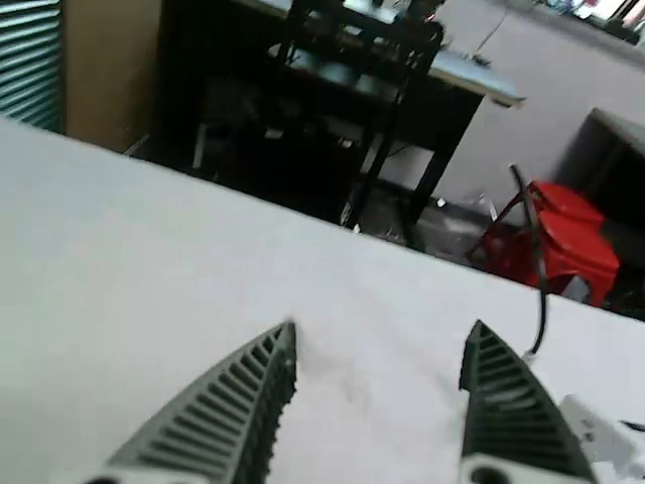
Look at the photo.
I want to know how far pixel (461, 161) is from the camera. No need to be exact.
roughly 186 cm
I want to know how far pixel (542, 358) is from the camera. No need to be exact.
roughly 32 cm
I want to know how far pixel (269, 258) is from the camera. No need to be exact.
roughly 30 cm
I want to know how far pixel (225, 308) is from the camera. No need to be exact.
roughly 26 cm
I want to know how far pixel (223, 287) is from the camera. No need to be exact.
roughly 27 cm
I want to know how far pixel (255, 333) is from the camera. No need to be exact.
roughly 25 cm
